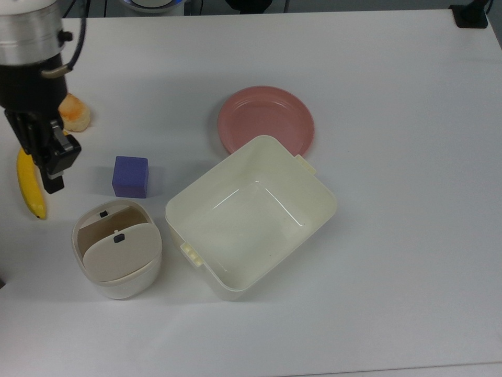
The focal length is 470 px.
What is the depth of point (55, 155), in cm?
48.8
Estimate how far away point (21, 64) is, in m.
0.445
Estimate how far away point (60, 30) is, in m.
0.450
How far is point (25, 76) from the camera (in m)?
0.447
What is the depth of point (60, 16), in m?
0.448
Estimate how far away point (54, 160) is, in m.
0.501
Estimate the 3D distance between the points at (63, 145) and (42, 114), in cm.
3.8
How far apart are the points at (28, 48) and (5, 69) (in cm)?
4.3
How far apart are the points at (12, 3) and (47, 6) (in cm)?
3.2
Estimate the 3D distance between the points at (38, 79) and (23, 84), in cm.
1.5
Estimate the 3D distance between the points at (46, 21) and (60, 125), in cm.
11.0
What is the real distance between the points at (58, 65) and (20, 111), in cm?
6.0
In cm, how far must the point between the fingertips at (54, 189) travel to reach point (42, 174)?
2.9
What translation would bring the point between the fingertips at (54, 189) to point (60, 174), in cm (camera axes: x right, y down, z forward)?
1.4, -1.8, -2.4
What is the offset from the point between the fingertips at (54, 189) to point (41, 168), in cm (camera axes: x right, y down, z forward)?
-0.5, -2.4, -3.5
